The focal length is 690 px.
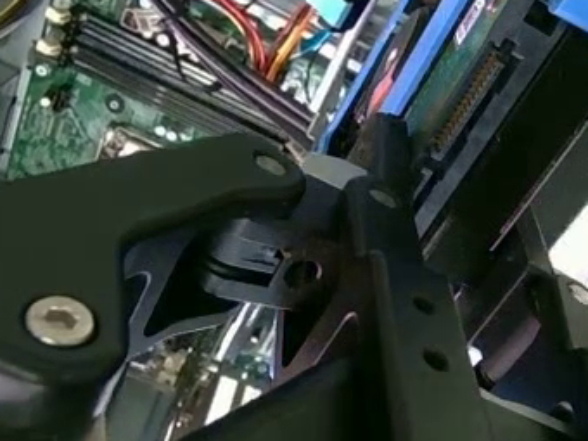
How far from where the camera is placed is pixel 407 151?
146 millimetres

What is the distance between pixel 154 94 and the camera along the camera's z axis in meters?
0.412

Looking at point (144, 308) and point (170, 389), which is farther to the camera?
point (170, 389)

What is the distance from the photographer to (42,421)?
2.73 inches

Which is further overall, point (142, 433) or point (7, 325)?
point (142, 433)

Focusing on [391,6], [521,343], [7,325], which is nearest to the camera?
[7,325]

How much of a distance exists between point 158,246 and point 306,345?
3.1cm

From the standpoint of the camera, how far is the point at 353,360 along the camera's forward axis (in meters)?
0.087

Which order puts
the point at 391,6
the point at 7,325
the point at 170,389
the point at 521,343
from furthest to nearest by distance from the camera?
the point at 170,389 → the point at 391,6 → the point at 521,343 → the point at 7,325

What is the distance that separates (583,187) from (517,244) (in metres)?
0.112

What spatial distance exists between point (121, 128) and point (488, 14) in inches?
12.98

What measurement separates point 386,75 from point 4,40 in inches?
12.53

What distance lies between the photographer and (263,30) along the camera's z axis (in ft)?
1.288

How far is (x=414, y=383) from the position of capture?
0.077 m

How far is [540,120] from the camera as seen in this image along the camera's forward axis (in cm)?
12.5

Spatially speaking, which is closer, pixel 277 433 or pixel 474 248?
pixel 277 433

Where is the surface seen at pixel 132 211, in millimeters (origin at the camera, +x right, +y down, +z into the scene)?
(-20, -1, 91)

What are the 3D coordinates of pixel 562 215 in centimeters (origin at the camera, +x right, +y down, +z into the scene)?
(9.8, -0.2, 24.0)

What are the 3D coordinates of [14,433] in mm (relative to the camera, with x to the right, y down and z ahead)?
(-27, 21, 70)

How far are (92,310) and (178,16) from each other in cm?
27.3

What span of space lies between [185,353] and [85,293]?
44.0 centimetres

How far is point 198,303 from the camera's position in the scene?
11.3 centimetres

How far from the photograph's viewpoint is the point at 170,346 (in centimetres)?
50.8
